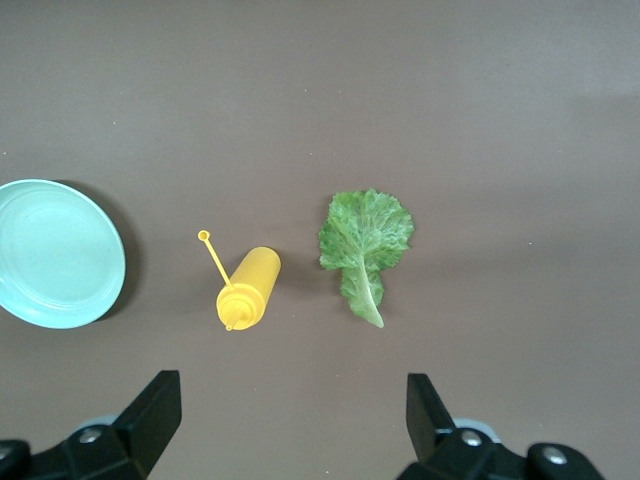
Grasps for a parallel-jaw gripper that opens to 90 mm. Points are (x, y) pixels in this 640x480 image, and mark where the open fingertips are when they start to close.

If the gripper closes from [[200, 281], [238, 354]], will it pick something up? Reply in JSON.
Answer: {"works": false, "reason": "slips"}

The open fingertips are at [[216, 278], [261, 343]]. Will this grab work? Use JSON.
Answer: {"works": true}

